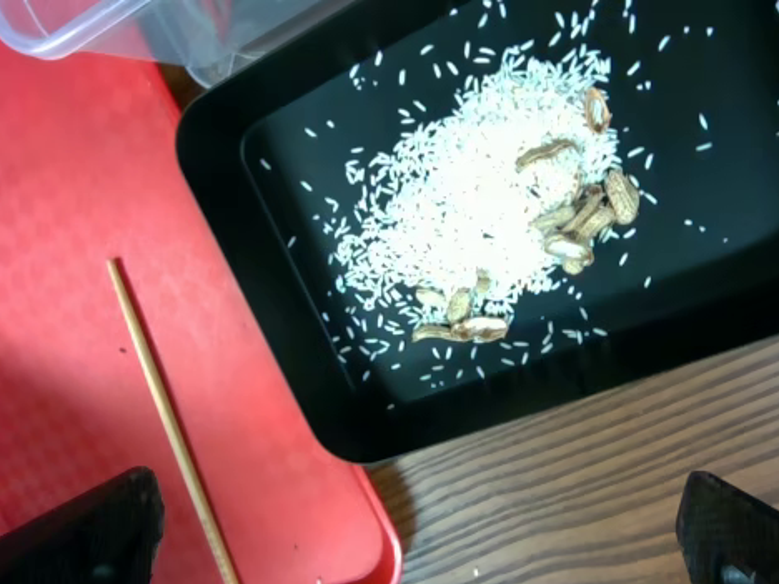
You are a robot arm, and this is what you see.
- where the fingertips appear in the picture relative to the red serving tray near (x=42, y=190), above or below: below
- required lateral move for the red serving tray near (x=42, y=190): left
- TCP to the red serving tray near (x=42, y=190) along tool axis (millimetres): 232
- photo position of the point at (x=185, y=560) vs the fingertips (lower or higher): lower
